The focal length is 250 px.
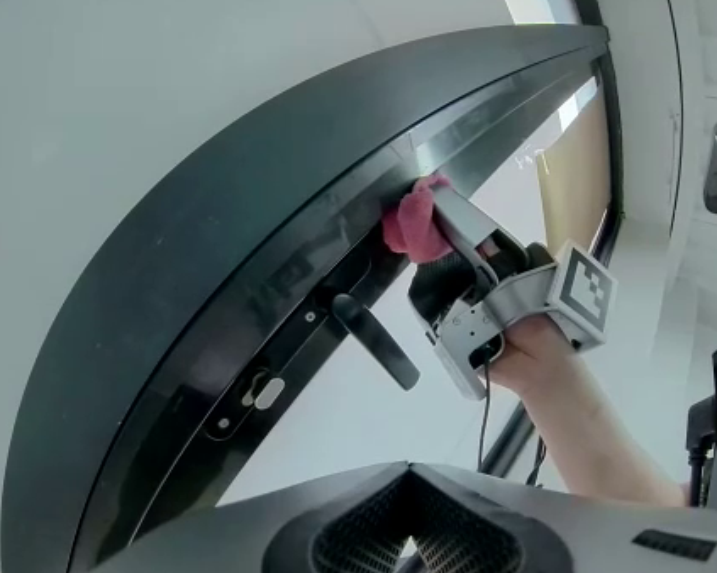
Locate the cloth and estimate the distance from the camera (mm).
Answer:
(417,219), 209 mm

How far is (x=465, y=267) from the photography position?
212mm

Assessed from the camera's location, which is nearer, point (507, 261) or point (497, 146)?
point (507, 261)

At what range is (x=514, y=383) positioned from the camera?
0.168 m

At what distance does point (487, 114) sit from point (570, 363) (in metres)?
0.282

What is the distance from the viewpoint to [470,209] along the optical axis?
19.5 cm

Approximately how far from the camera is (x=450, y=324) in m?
0.175

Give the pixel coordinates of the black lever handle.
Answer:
(377, 346)

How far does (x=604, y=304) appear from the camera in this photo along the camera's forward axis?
0.454 feet

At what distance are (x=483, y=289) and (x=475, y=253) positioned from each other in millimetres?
32

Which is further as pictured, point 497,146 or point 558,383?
point 497,146

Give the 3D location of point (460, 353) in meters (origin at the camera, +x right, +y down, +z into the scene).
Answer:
(0.072, 0.048, 0.169)

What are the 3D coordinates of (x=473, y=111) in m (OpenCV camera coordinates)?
(0.114, -0.195, 0.236)

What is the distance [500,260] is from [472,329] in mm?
60

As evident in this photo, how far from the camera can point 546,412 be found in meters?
0.150

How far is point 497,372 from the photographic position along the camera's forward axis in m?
0.173

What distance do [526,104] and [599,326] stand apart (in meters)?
0.337

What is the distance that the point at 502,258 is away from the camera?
0.585 feet
